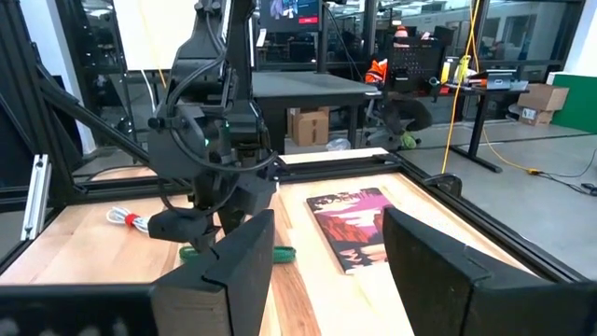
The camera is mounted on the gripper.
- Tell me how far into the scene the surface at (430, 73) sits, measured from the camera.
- 2.3 m
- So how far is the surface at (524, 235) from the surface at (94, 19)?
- 3.9 m
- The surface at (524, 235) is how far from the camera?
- 1.9 m
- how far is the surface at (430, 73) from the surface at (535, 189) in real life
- 1.4 m
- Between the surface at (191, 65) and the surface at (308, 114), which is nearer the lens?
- the surface at (191, 65)
